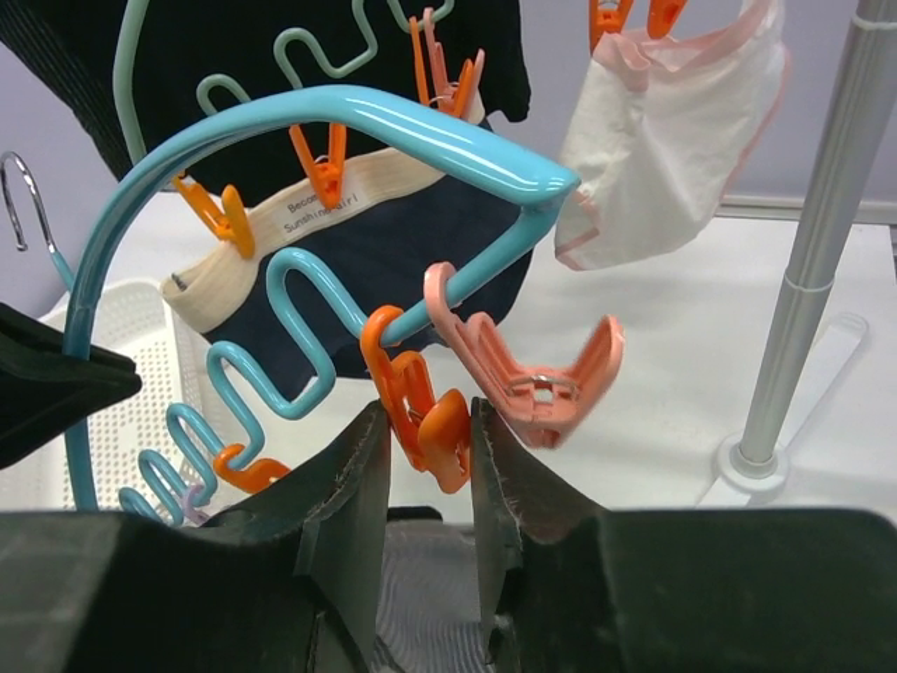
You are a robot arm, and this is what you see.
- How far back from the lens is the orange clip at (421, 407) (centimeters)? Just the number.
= 13.9
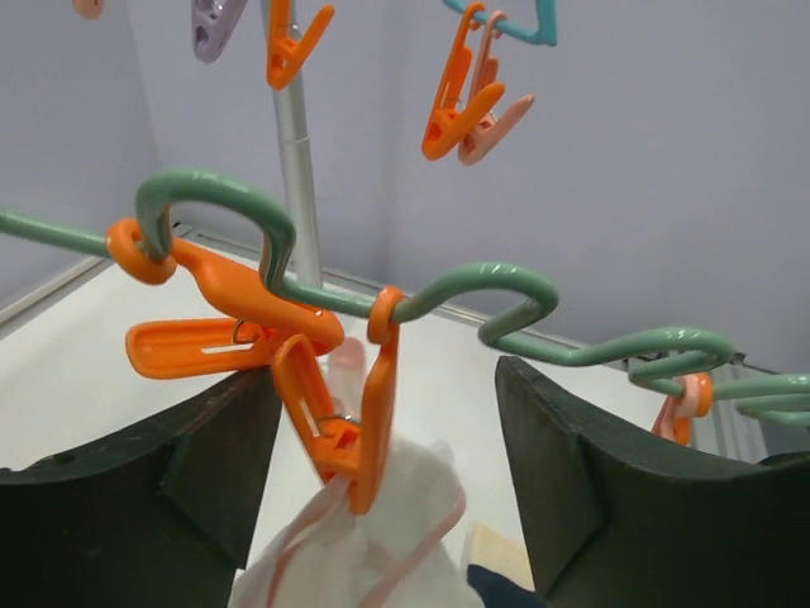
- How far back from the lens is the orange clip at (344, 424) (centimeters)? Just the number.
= 12.2
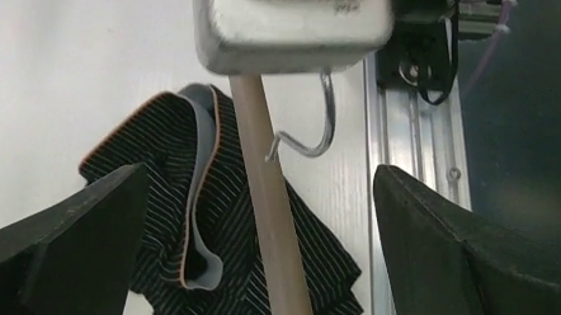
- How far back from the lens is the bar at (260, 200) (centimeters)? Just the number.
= 20.3
